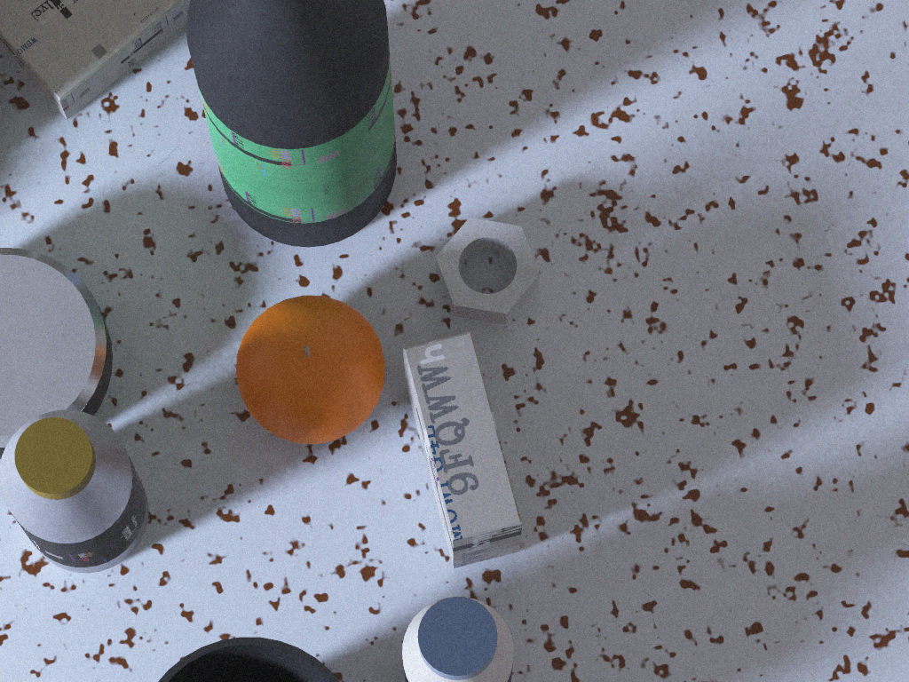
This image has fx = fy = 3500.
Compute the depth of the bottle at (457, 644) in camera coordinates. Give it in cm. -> 131 cm
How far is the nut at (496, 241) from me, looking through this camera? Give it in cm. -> 148 cm
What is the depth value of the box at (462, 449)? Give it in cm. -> 140 cm
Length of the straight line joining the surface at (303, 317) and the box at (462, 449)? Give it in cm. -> 9 cm
